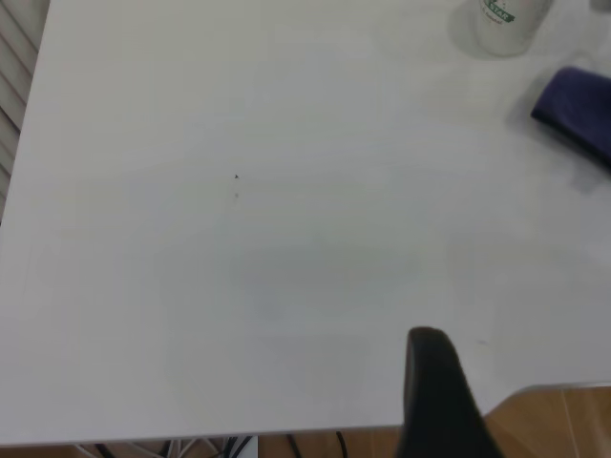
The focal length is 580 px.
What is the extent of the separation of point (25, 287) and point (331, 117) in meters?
0.32

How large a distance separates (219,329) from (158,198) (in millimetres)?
143

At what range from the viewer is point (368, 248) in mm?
519

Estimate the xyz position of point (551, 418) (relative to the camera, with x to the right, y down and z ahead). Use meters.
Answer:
(0.517, 0.396, 1.276)

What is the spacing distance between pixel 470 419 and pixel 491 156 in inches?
19.53

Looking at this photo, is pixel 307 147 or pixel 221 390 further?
pixel 307 147

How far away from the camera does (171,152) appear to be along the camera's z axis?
1.874ft

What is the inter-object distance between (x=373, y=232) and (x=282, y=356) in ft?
0.45

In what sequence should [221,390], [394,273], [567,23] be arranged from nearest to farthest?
[221,390] → [394,273] → [567,23]

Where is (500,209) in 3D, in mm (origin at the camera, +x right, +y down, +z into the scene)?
(170, -24, 529)

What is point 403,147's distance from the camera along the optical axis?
22.12 inches

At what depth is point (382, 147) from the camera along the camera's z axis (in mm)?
563

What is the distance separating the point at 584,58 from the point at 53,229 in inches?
21.37

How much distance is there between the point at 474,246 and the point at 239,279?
0.21m

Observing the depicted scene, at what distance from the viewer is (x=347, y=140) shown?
568mm

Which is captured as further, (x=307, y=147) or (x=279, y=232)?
(x=307, y=147)

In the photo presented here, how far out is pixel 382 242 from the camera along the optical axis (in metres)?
0.52

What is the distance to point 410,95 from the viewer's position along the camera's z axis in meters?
0.59

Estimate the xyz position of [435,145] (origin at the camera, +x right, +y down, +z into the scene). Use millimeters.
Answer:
(118, -87, 561)

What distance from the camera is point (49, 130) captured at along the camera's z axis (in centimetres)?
58.8

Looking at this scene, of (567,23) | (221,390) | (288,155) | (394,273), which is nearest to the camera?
(221,390)

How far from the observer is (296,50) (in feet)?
2.03

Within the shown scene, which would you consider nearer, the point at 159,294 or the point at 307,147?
the point at 159,294
